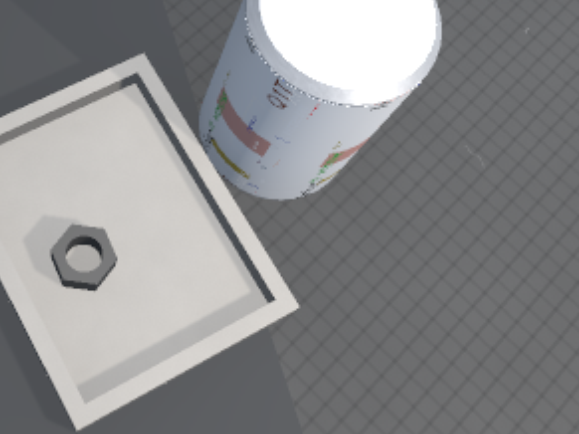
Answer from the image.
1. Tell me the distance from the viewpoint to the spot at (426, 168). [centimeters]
42.5
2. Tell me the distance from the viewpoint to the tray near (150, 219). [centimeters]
37.3
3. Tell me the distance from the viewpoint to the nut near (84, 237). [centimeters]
35.1
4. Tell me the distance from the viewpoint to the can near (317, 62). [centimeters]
29.7
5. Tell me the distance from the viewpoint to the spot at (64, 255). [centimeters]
34.3
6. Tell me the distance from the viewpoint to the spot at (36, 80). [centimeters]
38.2
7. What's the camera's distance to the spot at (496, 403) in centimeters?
39.5
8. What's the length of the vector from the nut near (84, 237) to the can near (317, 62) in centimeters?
13.0
